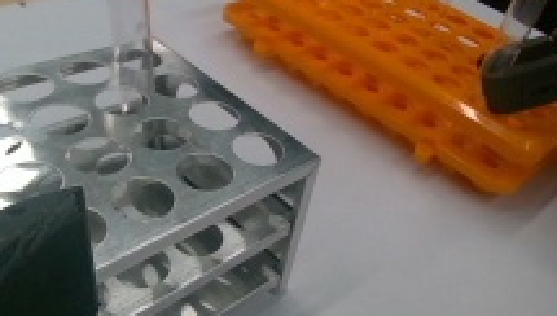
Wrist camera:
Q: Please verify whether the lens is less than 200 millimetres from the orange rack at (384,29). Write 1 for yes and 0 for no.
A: 0
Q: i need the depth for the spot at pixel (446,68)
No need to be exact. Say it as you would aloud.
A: Three hundred thirty-five millimetres.
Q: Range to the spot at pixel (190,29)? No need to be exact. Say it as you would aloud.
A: Four hundred twenty-two millimetres.
